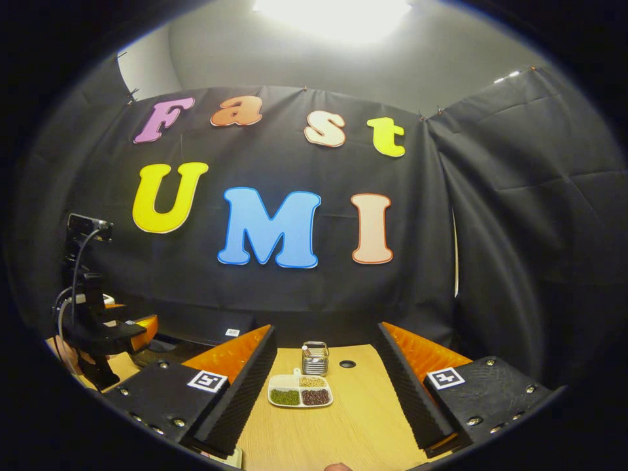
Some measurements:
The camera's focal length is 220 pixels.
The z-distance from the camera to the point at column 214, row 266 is 68.5cm.
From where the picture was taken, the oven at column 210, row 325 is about 43.6cm away.
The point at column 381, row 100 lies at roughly 102.2cm from the camera.
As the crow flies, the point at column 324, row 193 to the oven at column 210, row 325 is 63.5cm.
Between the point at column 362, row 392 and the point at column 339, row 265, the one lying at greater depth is the point at column 339, row 265.
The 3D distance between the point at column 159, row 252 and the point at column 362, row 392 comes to 86.1cm.
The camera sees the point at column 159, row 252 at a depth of 65.2cm.
